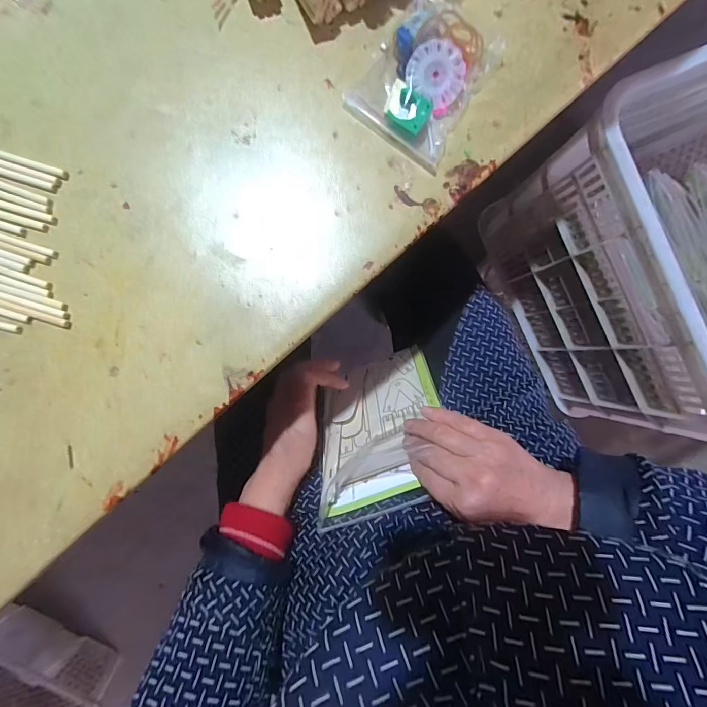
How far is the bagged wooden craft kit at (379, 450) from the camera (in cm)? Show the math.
Endpoints: (418, 349), (321, 530)
Actual size ≈ 23.1 cm
Apparent size = √((418 - 321)² + (530 - 349)²) = 205 px
Focal length ≈ 390 px
Depth = focal length · actual size / apparent size = 390 · 23.1 / 205 = 43.9 cm
